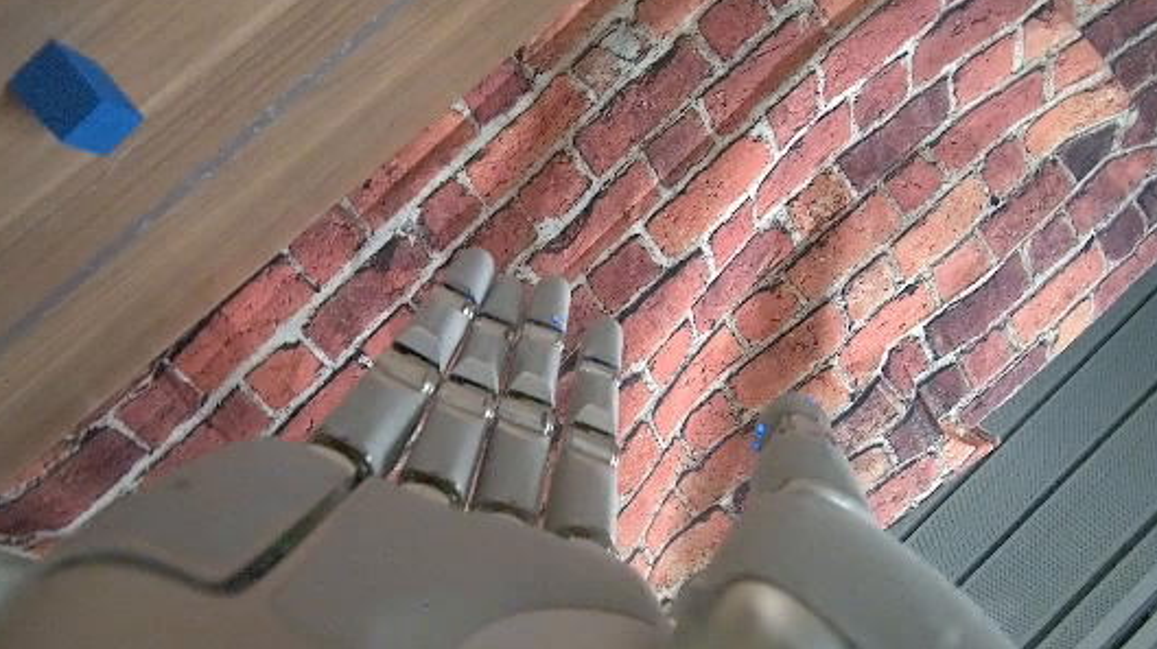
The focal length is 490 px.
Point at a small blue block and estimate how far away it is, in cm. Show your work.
Position in the image: (75, 97)
Edges: (48, 131), (105, 70)
Size in pixels = sqrt((105 - 48)**2 + (131 - 70)**2) = 83 px
Real size ~ 3.3 cm
Depth = focal length * real size / size in pixels = 490 * 3.3 / 83 = 19.5 cm
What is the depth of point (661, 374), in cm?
68.3
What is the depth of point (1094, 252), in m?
0.767
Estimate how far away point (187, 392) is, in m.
0.610
